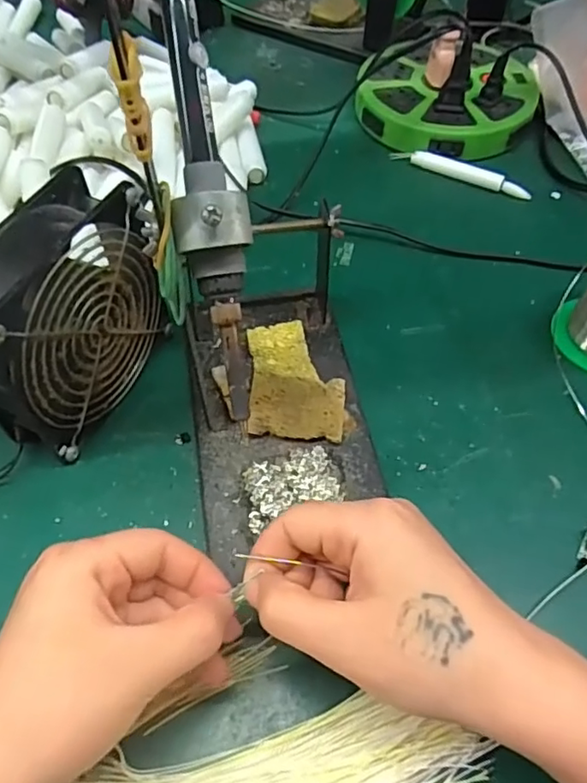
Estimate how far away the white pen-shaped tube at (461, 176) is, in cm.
49.0
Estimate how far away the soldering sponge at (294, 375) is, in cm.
34.8
